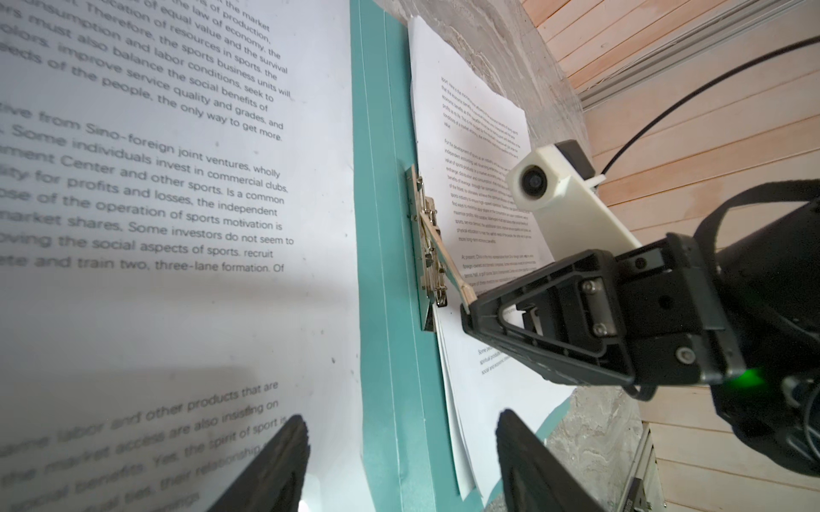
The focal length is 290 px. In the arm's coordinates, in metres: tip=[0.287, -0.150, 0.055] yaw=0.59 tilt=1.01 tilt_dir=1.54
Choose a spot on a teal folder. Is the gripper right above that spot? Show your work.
Teal folder: at (408, 452)
Where the gripper would land: (330, 412)
Offset right in the image ≈ 0.048 m
Offset up in the image ≈ -0.023 m
Image right, in the arm's axes = (cos(yaw), sin(yaw)) = (cos(0.59), sin(0.59)) = (0.831, 0.556)
Image up, in the arm's axes = (-sin(yaw), cos(yaw)) = (-0.556, 0.831)
Move = offset right × image right + offset up × image up = 0.048 × (0.831, 0.556) + (-0.023) × (-0.556, 0.831) = (0.053, 0.008) m
Goal = tip + move = (0.287, -0.150) + (0.053, 0.008) = (0.340, -0.142) m
Distance to move = √(0.053² + 0.008²) = 0.054 m
Lined up (within 0.02 m)? 0.054 ≥ 0.02, so no
